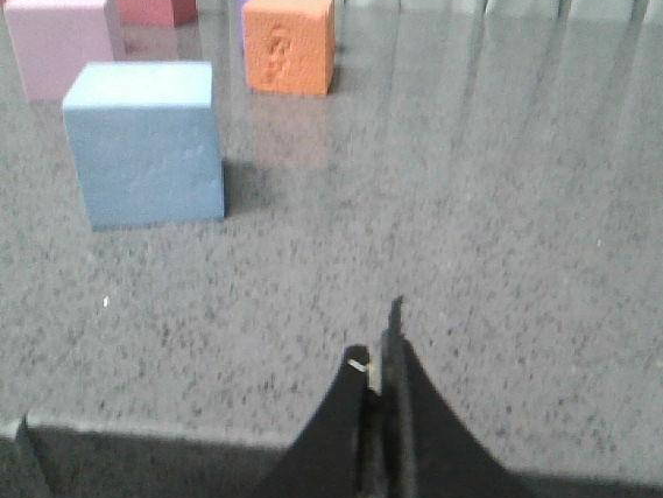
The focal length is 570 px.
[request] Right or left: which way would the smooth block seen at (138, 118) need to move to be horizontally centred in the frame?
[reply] right
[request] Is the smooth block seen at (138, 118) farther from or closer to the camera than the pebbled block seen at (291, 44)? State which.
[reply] closer
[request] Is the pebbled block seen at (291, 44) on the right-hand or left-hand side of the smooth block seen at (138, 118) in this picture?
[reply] right
